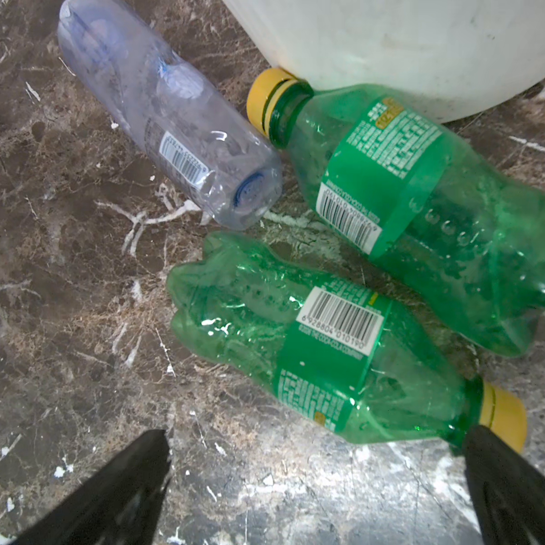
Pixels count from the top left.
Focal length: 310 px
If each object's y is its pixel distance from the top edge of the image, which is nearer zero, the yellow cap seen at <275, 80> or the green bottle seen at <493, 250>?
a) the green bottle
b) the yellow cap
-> b
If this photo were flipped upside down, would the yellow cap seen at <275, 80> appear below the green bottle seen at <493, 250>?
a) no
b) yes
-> b
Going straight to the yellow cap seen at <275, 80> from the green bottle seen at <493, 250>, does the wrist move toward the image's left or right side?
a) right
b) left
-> b
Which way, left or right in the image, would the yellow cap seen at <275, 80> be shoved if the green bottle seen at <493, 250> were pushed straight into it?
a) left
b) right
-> a
